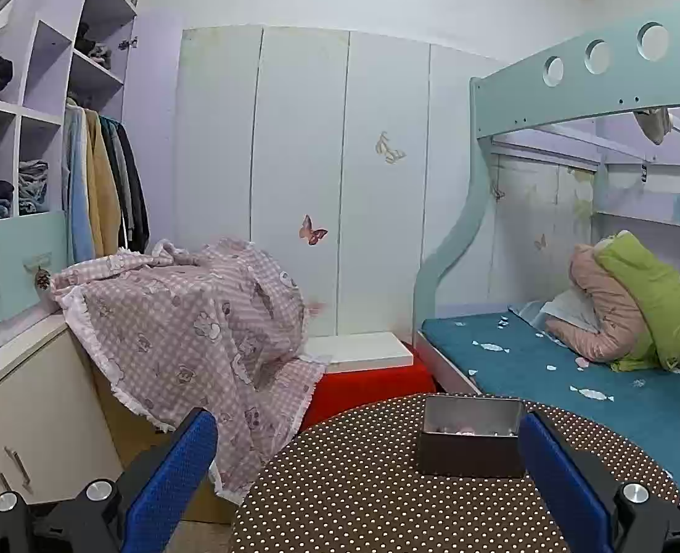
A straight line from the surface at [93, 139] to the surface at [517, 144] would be 1.846 meters long.
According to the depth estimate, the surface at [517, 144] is 1.682 meters from the camera.
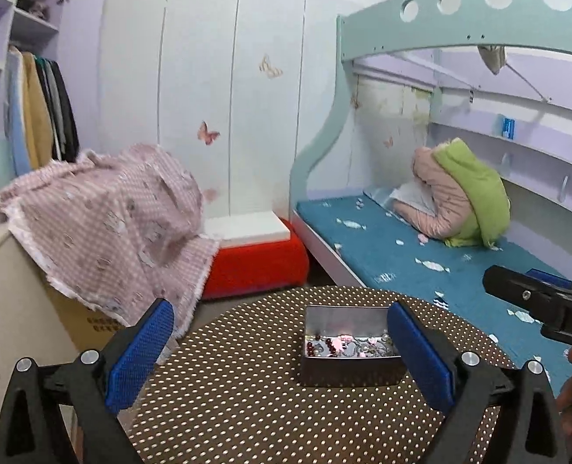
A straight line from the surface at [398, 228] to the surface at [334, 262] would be 0.477 meters long.
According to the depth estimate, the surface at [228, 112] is 1.334 meters from the camera.
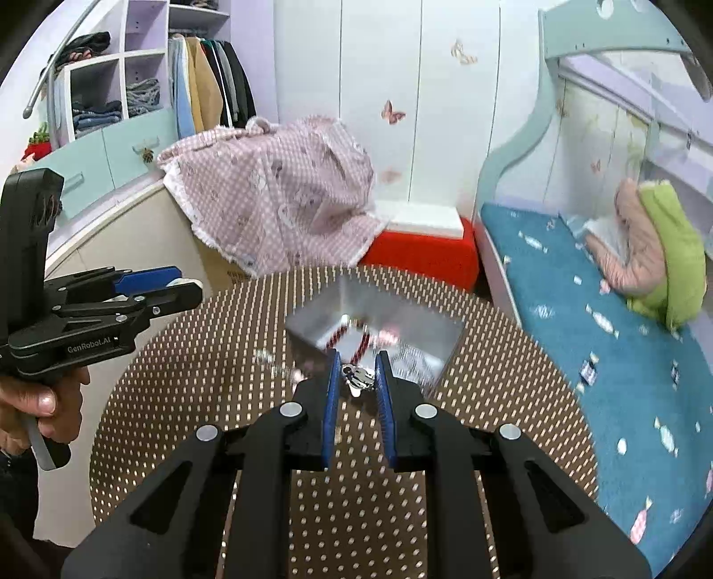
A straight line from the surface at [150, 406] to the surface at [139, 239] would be 0.768 meters long.
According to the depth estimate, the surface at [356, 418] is 0.238 meters from the camera.
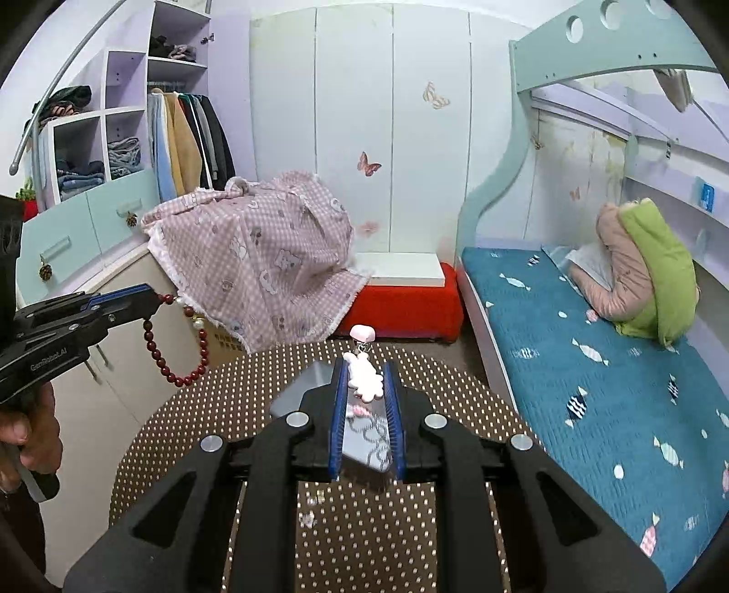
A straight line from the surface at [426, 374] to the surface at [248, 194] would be 1.080 meters long.
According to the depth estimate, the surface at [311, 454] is 0.067 meters from the camera.
